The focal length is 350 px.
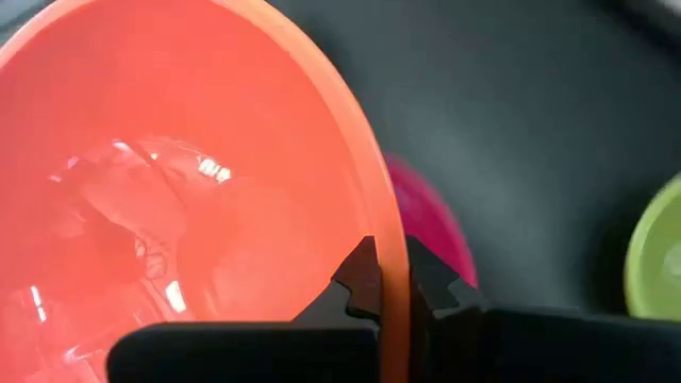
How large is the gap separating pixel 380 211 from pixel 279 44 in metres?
0.055

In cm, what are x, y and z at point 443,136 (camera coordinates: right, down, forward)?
(11.6, -6.4, 39.2)

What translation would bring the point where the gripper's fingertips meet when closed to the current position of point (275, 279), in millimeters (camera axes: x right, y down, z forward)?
(-39, 18, 39)

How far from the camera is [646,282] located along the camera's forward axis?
0.984 feet

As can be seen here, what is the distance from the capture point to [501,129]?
0.377 metres

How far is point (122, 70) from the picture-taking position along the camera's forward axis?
14.8 centimetres

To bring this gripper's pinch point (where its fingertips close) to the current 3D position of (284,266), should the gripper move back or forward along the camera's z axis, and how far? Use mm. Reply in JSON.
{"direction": "forward", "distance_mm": 37}

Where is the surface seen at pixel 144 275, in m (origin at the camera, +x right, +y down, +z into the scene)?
(-0.094, 0.039, 0.165)

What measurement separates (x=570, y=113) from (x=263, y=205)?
35.8cm

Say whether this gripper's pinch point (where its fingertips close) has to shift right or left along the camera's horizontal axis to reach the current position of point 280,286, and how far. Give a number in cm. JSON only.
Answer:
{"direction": "left", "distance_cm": 3.6}

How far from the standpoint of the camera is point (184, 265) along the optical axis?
16.2 cm

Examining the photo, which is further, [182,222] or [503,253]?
[503,253]

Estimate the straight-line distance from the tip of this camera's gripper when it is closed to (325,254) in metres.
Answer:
0.030

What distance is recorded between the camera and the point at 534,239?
0.346 m

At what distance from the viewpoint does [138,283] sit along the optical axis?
16.4cm

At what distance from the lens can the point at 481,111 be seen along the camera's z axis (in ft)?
1.270

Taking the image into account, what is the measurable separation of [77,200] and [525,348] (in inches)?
7.83

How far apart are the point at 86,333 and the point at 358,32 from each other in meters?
0.424

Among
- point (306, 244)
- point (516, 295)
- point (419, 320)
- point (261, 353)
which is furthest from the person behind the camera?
point (516, 295)

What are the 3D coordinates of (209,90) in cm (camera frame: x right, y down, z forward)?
(-5.6, -4.3, 14.6)

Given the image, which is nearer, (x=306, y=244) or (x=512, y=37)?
(x=306, y=244)

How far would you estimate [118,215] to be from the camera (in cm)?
16.8

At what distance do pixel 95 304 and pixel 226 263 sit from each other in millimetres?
66

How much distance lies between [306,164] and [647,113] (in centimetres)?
38.8

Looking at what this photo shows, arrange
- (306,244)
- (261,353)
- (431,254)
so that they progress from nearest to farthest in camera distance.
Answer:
(261,353), (431,254), (306,244)

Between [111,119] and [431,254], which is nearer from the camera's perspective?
[431,254]

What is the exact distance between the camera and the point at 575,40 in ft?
1.230
